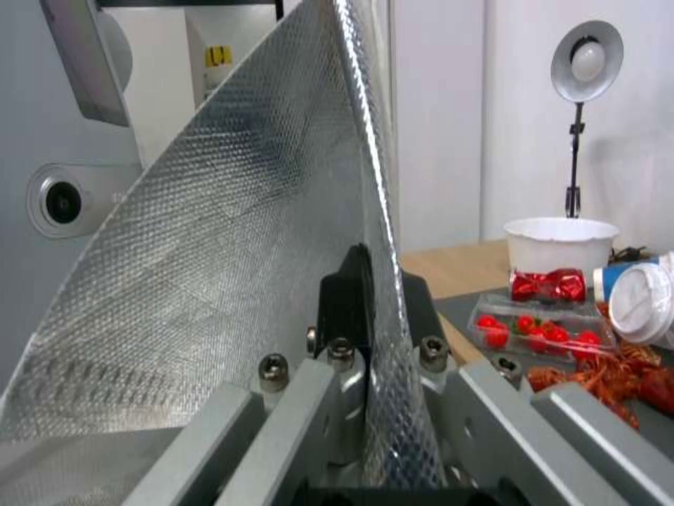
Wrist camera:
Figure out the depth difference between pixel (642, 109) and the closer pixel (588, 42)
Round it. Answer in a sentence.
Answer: From the camera, pixel (642, 109) is more distant than pixel (588, 42) by 15 centimeters.
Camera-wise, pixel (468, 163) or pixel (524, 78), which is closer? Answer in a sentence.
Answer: Comparing pixel (468, 163) with pixel (524, 78), the nearer to the camera is pixel (524, 78).
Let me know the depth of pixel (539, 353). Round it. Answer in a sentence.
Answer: The photo places pixel (539, 353) at a depth of 51 centimeters.
